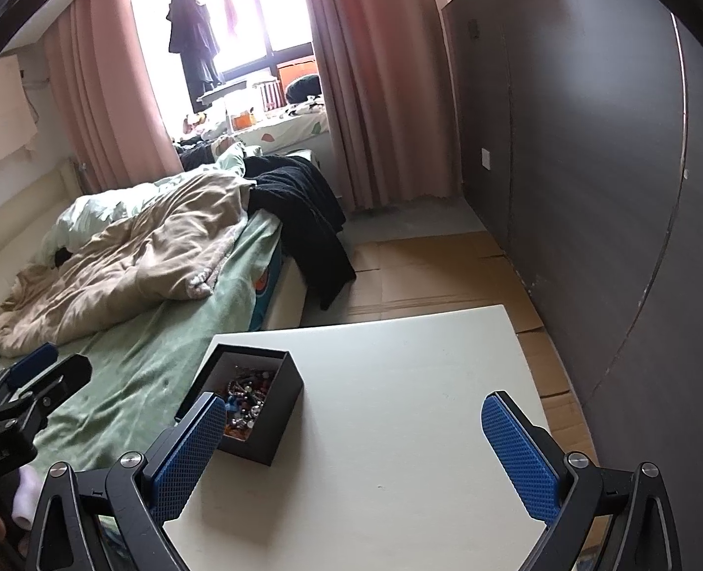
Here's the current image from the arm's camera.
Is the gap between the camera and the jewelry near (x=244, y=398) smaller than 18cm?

Nope

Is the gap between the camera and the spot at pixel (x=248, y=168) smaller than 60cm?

Nope

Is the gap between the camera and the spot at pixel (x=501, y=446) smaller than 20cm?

Yep

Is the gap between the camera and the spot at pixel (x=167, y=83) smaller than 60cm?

Nope

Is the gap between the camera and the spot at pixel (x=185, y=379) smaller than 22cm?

Nope

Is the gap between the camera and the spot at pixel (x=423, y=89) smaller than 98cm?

Nope

